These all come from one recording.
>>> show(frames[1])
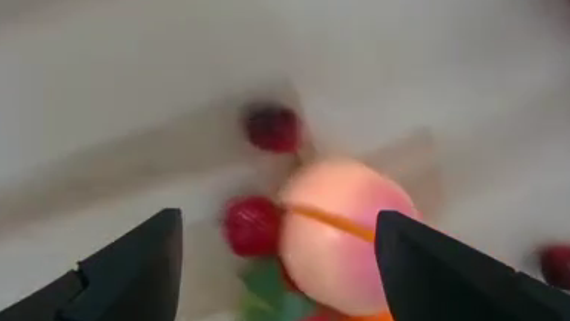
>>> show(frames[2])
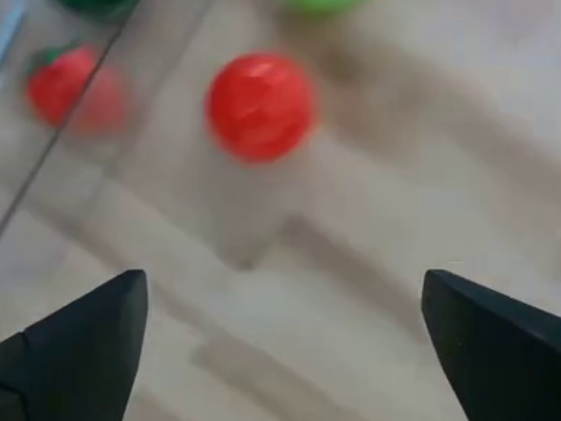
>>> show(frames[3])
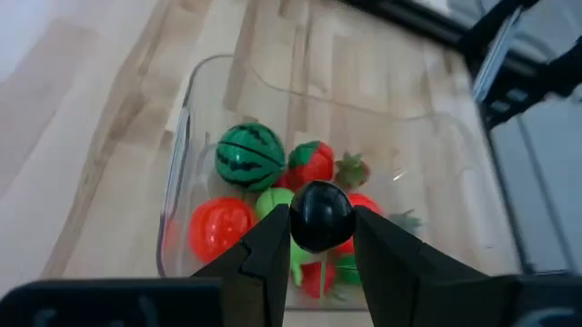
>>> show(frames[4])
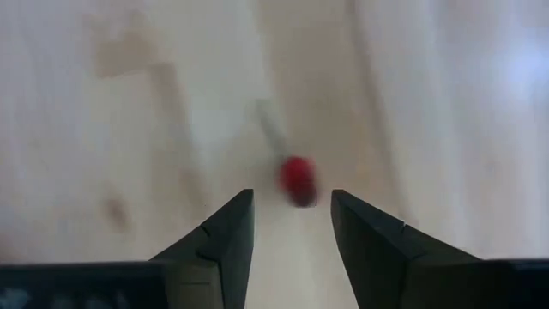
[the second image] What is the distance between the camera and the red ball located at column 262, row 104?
218 millimetres.
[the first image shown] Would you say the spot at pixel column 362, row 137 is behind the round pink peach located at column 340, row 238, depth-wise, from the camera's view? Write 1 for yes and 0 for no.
1
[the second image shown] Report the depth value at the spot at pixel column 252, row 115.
220 millimetres.
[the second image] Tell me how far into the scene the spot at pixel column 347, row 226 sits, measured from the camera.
257 millimetres.
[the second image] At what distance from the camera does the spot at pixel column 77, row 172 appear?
262 millimetres.
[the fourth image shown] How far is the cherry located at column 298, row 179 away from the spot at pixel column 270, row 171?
16 millimetres.
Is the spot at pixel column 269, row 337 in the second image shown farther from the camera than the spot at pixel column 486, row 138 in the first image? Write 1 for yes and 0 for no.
1
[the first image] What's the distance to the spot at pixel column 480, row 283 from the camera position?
75 millimetres.
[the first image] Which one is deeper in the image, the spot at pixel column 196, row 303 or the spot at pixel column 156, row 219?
The spot at pixel column 196, row 303.
